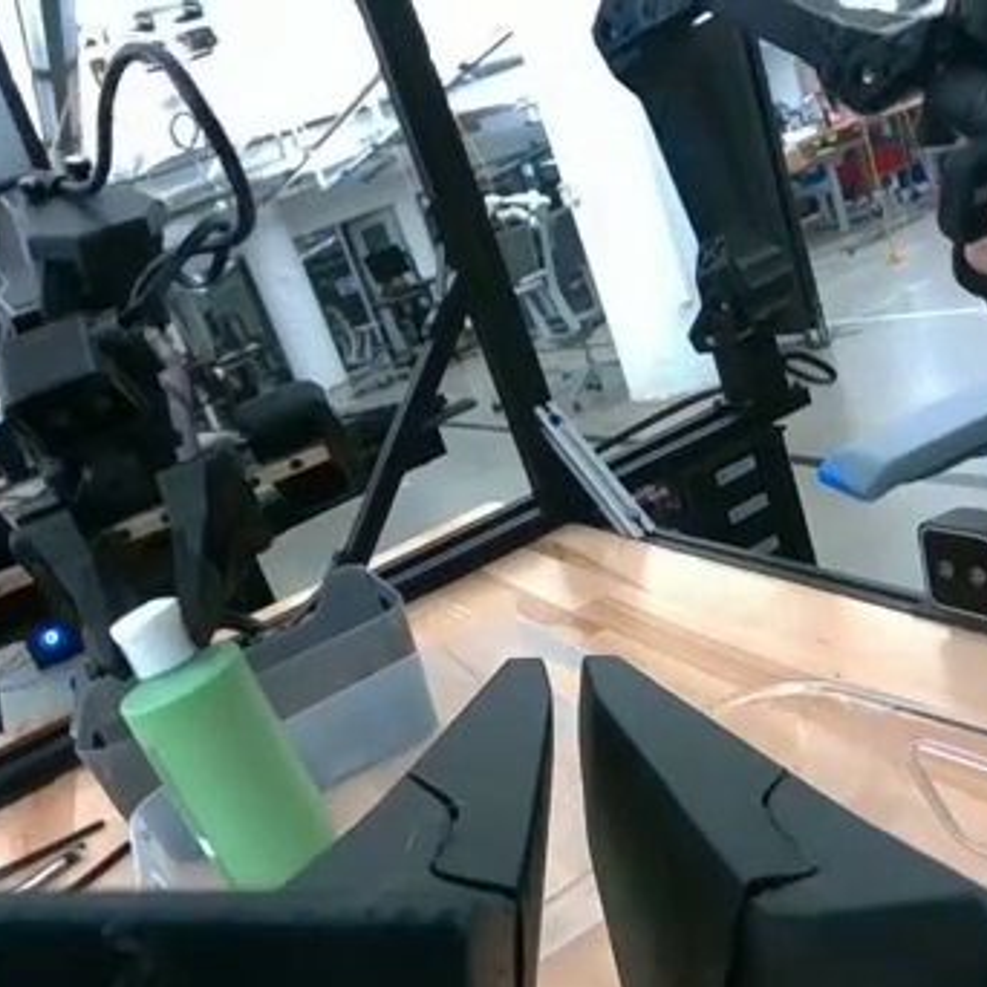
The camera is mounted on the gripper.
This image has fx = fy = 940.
1. Give the distance from the end effector fingertips to the white cap at (154,639).
272 millimetres
